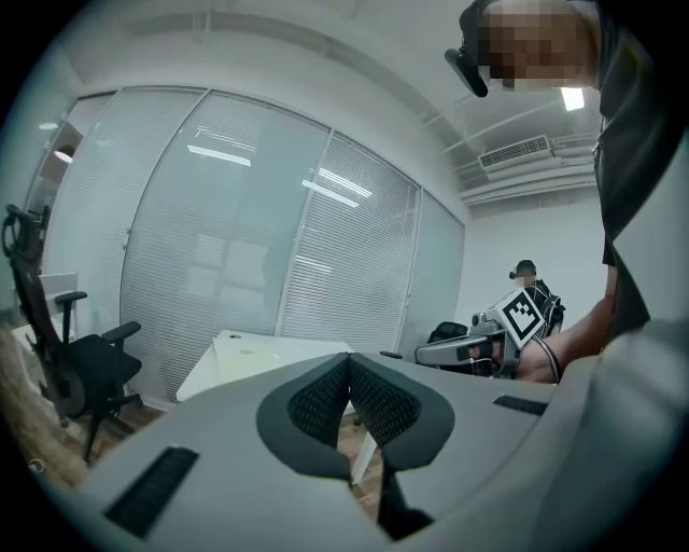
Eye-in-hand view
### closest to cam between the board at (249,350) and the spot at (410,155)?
the board at (249,350)

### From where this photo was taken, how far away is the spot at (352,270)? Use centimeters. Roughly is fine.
116 cm

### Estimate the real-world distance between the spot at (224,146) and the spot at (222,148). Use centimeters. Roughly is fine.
2 cm

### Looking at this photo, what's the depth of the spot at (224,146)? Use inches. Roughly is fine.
28 in

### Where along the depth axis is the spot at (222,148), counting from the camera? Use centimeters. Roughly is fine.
71 cm

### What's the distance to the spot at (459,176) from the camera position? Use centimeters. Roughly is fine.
194 cm

